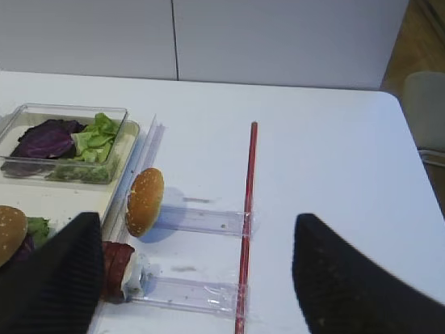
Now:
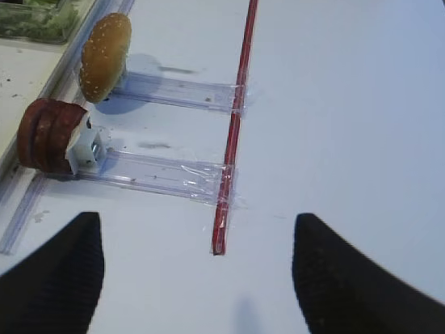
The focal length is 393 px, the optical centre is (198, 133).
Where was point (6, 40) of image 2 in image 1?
[65, 183]
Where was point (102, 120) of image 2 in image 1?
[142, 248]
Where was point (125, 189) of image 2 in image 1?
[164, 309]
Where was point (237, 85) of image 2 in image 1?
[245, 212]
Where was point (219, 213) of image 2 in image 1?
[237, 327]
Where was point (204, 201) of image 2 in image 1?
[225, 317]
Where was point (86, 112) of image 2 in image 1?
[133, 250]
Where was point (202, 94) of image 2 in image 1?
[218, 221]
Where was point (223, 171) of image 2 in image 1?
[238, 290]
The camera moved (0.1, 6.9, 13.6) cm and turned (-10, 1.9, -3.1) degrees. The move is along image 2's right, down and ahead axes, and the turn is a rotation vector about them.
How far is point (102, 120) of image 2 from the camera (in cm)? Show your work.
Same point in image 1: (142, 248)
Lens distortion: small
Corrected for the turn = (142, 248) rotated by (10, -1.9, 3.1) degrees = (127, 173)
Disparity in y = 173 - 120 = 53 px
Pixels from centre = 173 - 133 = 40 px
Depth = (focal length · move down - pixels from centre · move ahead) / disparity = (393 · 6.9 - 40 · 13.6) / 53 = (2711.7 - 544) / 53 = 2167.7 / 53 = 40.9 cm
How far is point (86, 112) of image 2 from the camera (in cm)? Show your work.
Same point in image 1: (133, 250)
Lens distortion: small
Corrected for the turn = (133, 250) rotated by (10, -1.9, 3.1) degrees = (118, 175)
Disparity in y = 175 - 112 = 63 px
Pixels from centre = 175 - 133 = 42 px
Depth = (focal length · move down - pixels from centre · move ahead) / disparity = (393 · 6.9 - 42 · 13.6) / 63 = (2711.7 - 571.2) / 63 = 2140.5 / 63 = 34.0 cm
